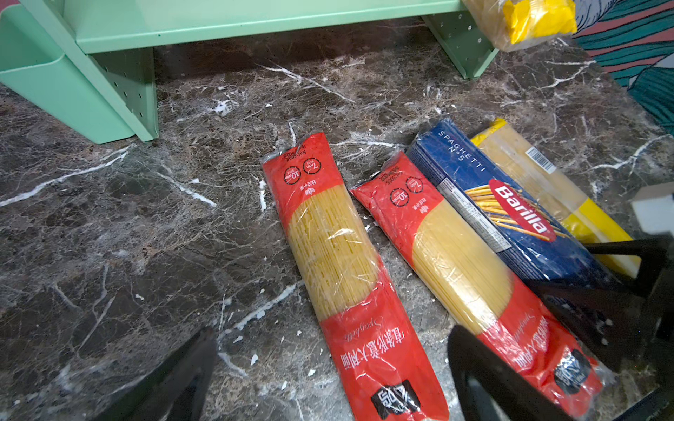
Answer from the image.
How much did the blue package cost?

I can't tell the price of the blue package from this photo.

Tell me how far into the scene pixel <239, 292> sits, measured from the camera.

Around 0.243 metres.

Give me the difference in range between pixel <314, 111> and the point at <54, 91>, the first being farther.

Around 0.130 metres.

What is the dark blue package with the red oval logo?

It's a package of Barilla spaghetti.

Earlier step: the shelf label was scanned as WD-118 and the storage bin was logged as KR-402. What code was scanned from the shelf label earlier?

WD-118

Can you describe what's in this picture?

Several packages of pasta lie on a dark marbled surface below a mint-green shelf, with dark gripper parts showing at the edges.

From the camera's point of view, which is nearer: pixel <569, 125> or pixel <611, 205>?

Pixel <611, 205>.

